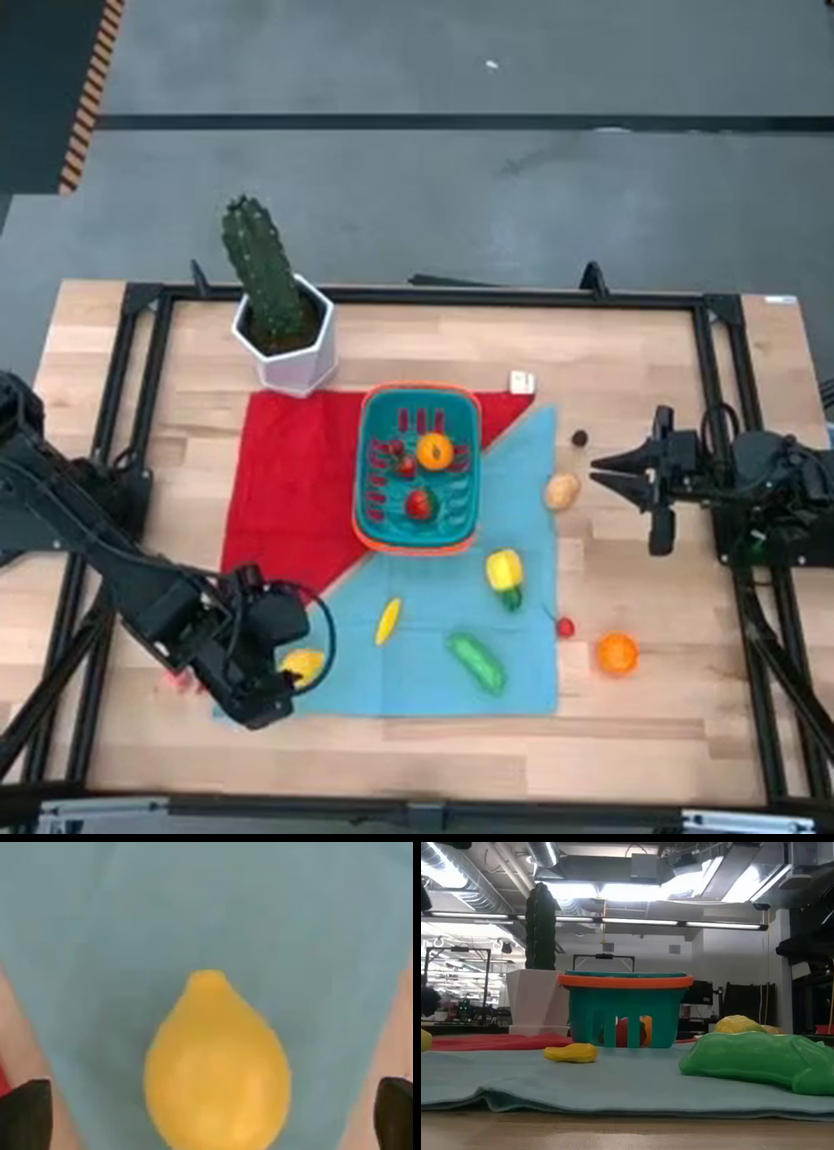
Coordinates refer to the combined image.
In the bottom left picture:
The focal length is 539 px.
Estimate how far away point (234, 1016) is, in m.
0.156
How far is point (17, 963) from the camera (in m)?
0.174
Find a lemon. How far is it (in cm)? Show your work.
Position in the image: (218, 1077)
Endpoints: (157, 1030), (281, 1131)
Size in pixels = sqrt((281 - 157)**2 + (1131 - 1030)**2) = 160 px
Actual size ~ 4.6 cm
Distance from the camera = focal length * actual size / size in pixels = 539 * 4.6 / 160 = 15.5 cm
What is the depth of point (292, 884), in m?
0.188
